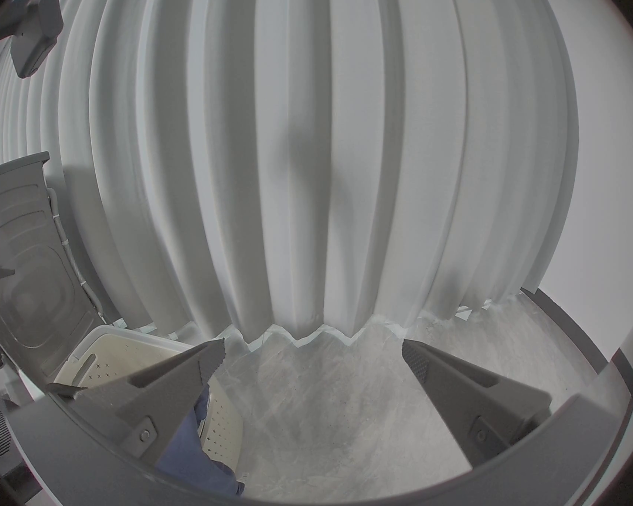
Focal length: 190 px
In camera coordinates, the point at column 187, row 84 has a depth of 347mm.
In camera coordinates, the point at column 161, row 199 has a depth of 421mm.
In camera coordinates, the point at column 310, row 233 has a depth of 544mm.
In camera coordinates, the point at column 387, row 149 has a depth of 438mm.
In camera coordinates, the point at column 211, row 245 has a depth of 563mm.
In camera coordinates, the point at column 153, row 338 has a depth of 323mm.
